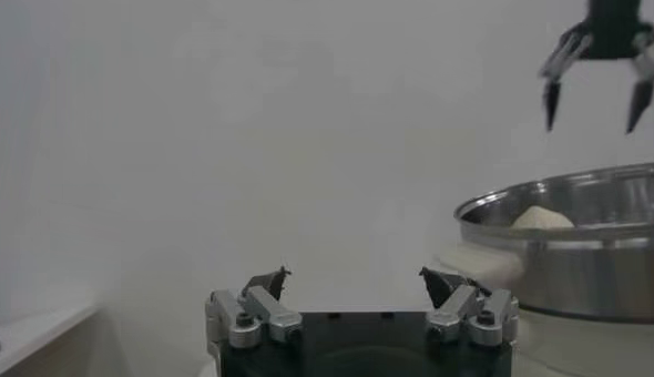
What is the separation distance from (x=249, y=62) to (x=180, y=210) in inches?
11.90

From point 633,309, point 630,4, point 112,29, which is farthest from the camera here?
point 112,29

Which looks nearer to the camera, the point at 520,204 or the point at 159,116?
the point at 520,204

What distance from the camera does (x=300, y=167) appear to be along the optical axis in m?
0.684

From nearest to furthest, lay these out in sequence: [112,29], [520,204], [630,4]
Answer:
1. [630,4]
2. [520,204]
3. [112,29]

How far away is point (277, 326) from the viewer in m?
0.150

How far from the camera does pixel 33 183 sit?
2.234ft

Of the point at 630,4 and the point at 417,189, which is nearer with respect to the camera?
the point at 630,4

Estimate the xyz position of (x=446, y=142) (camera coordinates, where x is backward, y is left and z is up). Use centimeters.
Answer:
(-68.3, -22.5, 8.6)

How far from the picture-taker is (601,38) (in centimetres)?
37.5

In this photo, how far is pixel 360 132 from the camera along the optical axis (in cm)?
67.7

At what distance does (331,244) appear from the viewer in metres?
0.705

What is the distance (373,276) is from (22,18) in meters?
0.774

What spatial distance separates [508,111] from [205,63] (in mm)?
564

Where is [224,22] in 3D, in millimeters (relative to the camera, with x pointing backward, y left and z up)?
(-647, 180, 292)

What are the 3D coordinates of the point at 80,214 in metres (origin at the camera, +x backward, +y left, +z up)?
(-0.692, 0.464, -0.049)

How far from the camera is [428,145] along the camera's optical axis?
2.241ft

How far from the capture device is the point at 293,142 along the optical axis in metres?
0.678

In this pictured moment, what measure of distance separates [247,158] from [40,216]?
0.407 meters

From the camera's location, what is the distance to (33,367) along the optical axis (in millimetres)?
735

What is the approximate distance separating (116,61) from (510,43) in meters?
0.712

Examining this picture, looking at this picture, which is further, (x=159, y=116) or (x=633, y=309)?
(x=159, y=116)

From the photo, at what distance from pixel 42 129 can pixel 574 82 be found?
3.238 ft
